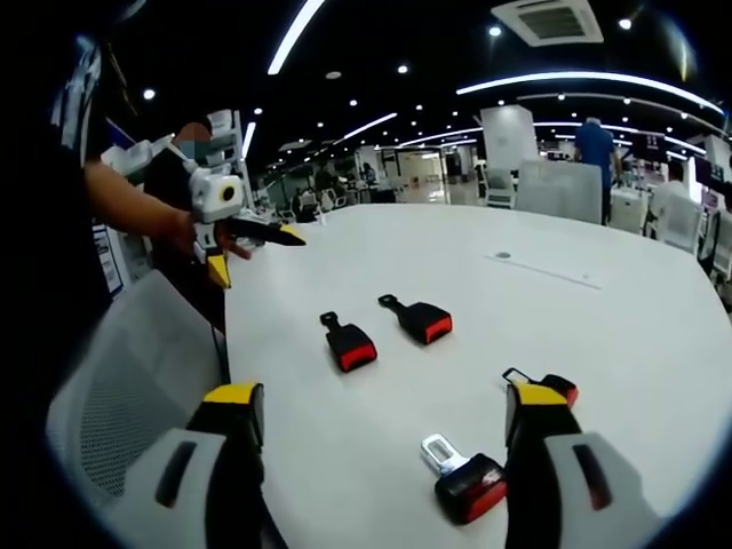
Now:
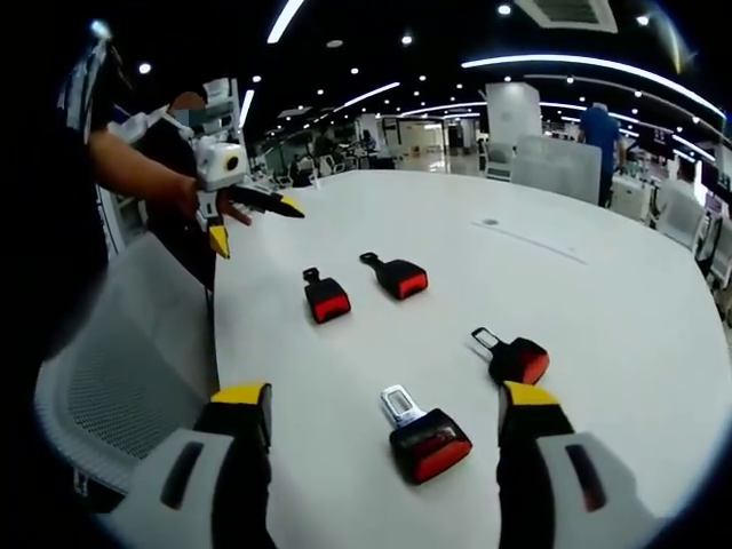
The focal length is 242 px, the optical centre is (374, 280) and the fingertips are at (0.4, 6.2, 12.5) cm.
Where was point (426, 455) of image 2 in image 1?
[474, 499]
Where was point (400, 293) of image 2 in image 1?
[427, 338]
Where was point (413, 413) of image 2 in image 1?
[455, 460]
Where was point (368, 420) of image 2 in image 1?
[408, 470]
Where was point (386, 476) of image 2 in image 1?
[431, 519]
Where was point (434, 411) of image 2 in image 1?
[476, 456]
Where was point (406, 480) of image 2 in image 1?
[453, 522]
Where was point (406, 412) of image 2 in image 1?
[448, 460]
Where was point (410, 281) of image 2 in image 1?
[435, 326]
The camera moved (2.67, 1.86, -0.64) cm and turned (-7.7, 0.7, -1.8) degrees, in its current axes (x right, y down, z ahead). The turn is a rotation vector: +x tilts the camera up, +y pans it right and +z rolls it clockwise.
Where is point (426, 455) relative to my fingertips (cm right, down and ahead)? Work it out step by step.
Same point in image 1: (474, 499)
Lens distortion: too large to triangulate
Depth ~ 12.4 cm
Right of the camera ~ 3.3 cm
Down from the camera ~ 11.3 cm
Offset = (right, down, depth) - fingertips = (3.3, 11.3, 12.4) - (0.4, 6.2, 12.5) = (2.9, 5.1, -0.1) cm
Is that point where the fingertips would close? no
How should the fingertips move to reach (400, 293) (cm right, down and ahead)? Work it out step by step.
Same point in image 1: (427, 338)
Lens distortion: too large to triangulate
Depth ~ 30.9 cm
Right of the camera = (x - centre x) * depth / focal length = (400 - 374) * 30.9 / 242 = 3.3 cm
Down from the camera = (y - centre y) * depth / focal length = (293 - 280) * 30.9 / 242 = 1.7 cm
Offset = (right, down, depth) - fingertips = (3.3, 1.7, 30.9) - (0.4, 6.2, 12.5) = (2.9, -4.5, 18.4) cm
Is that point where the fingertips would close? no
